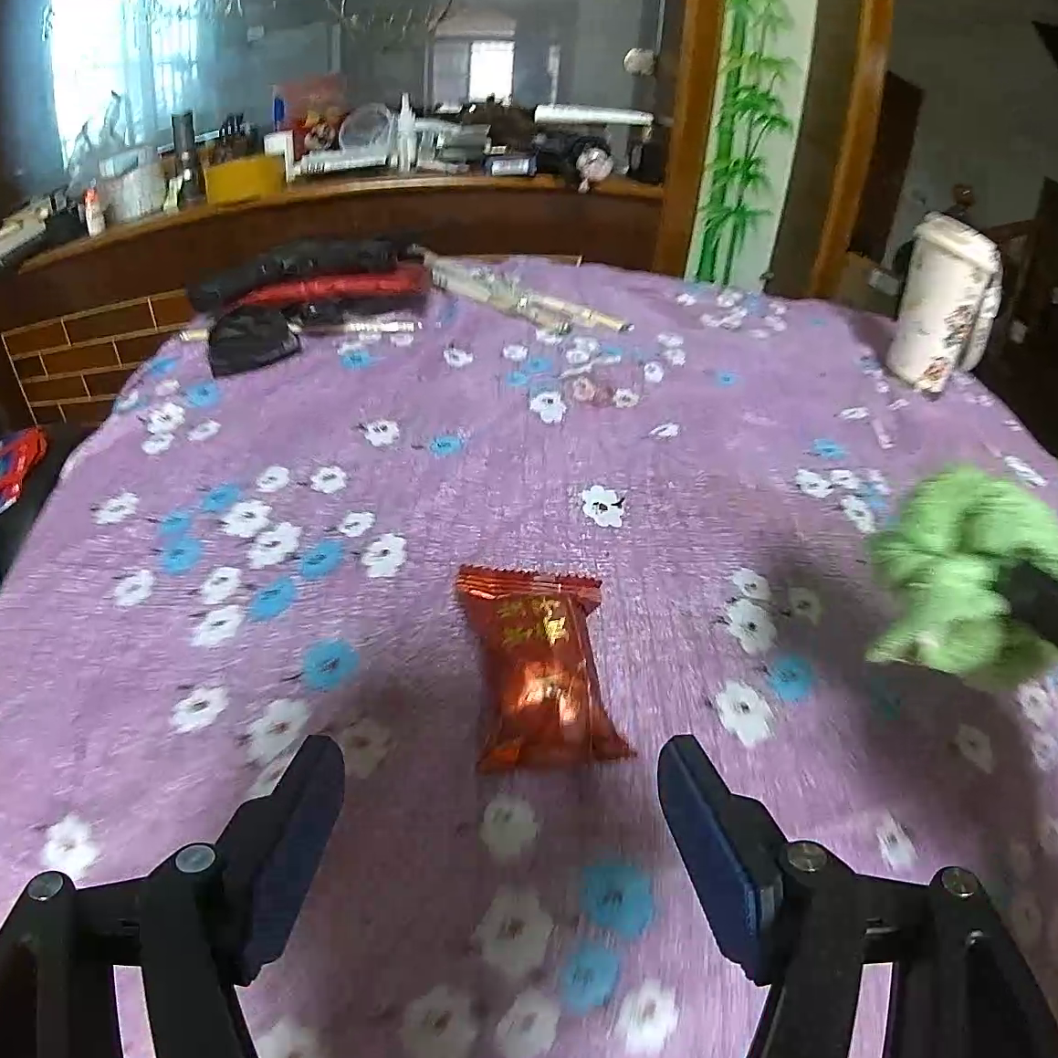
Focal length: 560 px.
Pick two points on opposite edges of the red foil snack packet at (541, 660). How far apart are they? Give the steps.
Actual size ≈ 6.9 cm
Edges: (530, 570), (556, 767)
Apparent size = √((556 − 530)² + (767 − 570)²) = 199 px
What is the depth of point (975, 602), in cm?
12.1
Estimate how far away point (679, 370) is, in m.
0.37
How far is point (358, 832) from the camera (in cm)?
16.2
